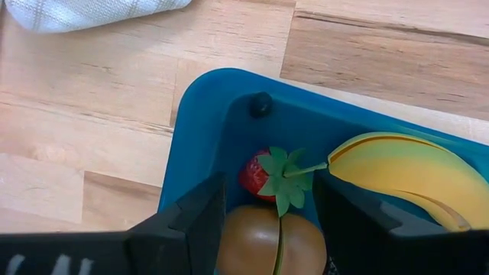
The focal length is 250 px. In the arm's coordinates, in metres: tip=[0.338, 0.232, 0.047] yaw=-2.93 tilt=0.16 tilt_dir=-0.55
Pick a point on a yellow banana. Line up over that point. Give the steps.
Yellow banana: pixel (397, 175)
Going straight down, the gripper lands at: (274, 157)
Offset right in the image ≈ 0.062 m
Offset up in the image ≈ -0.005 m
Image right, in the arm's axes = (cos(yaw), sin(yaw)) = (cos(-2.93), sin(-2.93)) = (-0.978, -0.210)
Image up, in the arm's axes = (-sin(yaw), cos(yaw)) = (0.210, -0.978)
Move = offset right * image right + offset up * image up = 0.062 * (-0.978, -0.210) + (-0.005) * (0.210, -0.978) = (-0.062, -0.008) m
Target = tip + move = (0.338, 0.232) + (-0.062, -0.008) = (0.276, 0.224) m
Length of the move = sqrt((-0.062)^2 + (-0.008)^2) = 0.063 m
Lined up already (within 0.02 m)? 0.063 >= 0.02, so no
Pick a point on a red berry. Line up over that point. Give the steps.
Red berry: pixel (258, 175)
Going straight down, the gripper lands at: (274, 157)
Offset right in the image ≈ -0.009 m
Offset up in the image ≈ -0.009 m
Image right, in the arm's axes = (cos(yaw), sin(yaw)) = (cos(-2.93), sin(-2.93)) = (-0.978, -0.210)
Image up, in the arm's axes = (-sin(yaw), cos(yaw)) = (0.210, -0.978)
Move = offset right * image right + offset up * image up = -0.009 * (-0.978, -0.210) + (-0.009) * (0.210, -0.978) = (0.007, 0.011) m
Target = tip + move = (0.338, 0.232) + (0.007, 0.011) = (0.345, 0.243) m
Length of the move = sqrt(0.007^2 + 0.011^2) = 0.013 m
Lined up already (within 0.02 m)? 0.013 < 0.02, so yes
